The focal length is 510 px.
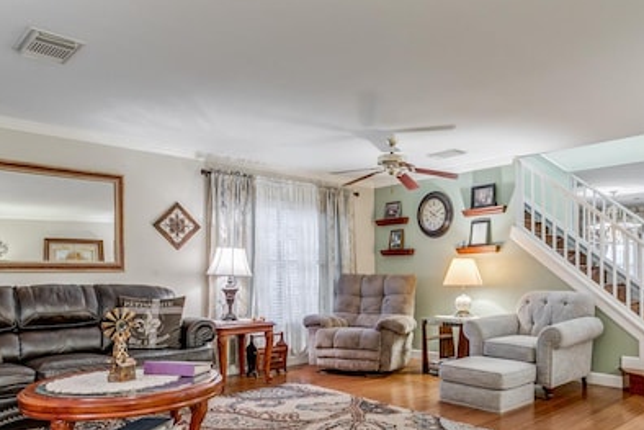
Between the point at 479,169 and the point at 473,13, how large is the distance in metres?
3.56

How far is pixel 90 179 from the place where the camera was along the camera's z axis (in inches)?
197

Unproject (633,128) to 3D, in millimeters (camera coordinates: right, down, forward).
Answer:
(2755, -769, 4265)

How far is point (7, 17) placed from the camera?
113 inches

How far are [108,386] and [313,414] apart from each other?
1.53 m

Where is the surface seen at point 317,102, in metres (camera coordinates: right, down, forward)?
(-0.01, -0.82, 3.91)

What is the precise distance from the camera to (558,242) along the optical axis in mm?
5298

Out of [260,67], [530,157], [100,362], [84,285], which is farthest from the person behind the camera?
[530,157]

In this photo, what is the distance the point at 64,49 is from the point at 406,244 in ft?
14.8

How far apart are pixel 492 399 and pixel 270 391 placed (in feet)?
6.57

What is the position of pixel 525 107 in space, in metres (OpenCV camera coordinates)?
(1.58, -0.83, 3.86)

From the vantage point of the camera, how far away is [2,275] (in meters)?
4.59

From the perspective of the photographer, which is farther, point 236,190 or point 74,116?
point 236,190

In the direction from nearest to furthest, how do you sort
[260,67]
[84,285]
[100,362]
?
[260,67]
[100,362]
[84,285]

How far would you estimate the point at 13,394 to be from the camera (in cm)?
362

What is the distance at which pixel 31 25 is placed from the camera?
116 inches

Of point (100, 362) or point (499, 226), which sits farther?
point (499, 226)

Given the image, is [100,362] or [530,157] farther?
[530,157]

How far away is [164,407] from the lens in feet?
8.83

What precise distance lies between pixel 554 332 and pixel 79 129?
4499 millimetres

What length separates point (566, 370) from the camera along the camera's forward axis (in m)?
4.11

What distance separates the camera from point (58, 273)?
481 cm

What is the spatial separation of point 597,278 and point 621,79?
2435 millimetres
